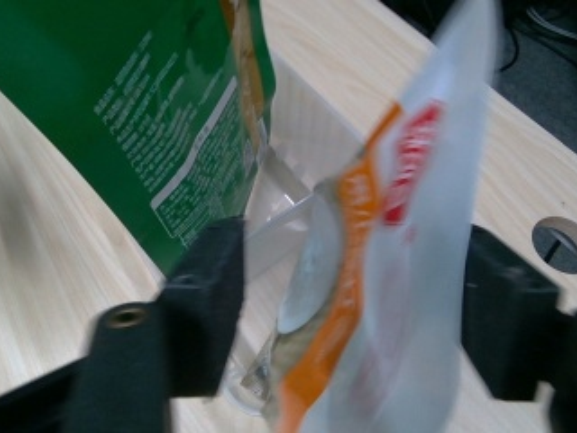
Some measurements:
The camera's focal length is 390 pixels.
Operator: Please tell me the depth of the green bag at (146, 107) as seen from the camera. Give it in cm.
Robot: 13.6
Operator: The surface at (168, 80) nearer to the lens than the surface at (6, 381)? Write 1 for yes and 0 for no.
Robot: 1
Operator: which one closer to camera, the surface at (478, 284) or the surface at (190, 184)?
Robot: surface at (478, 284)
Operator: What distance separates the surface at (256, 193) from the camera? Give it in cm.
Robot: 32.6
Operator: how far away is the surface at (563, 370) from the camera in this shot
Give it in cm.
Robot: 6.6
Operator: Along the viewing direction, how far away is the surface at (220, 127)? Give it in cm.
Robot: 18.5
